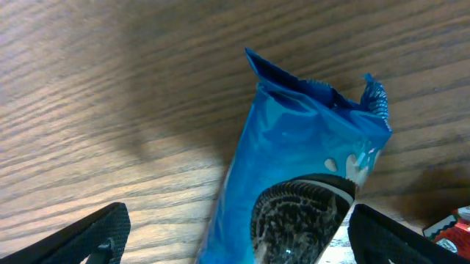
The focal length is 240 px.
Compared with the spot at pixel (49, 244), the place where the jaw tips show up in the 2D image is higher.
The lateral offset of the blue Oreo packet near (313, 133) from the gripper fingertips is 2.1 centimetres right.
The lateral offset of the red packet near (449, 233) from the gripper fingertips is 8.3 centimetres right.
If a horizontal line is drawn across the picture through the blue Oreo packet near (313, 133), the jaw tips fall below it.
